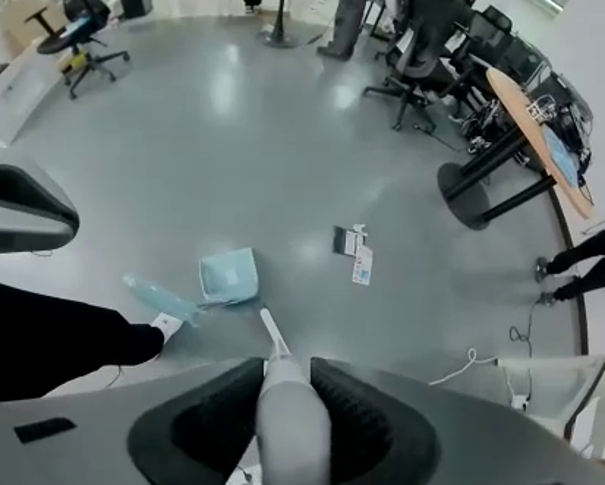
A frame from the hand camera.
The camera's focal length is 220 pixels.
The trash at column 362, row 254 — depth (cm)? 117.3 cm
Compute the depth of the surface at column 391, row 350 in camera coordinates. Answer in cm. 103.4 cm
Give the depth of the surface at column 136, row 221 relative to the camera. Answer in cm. 97.8 cm
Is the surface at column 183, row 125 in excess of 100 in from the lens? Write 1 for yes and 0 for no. 0
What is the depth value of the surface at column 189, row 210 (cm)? 105.7 cm
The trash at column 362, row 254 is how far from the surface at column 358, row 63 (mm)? 2005 mm
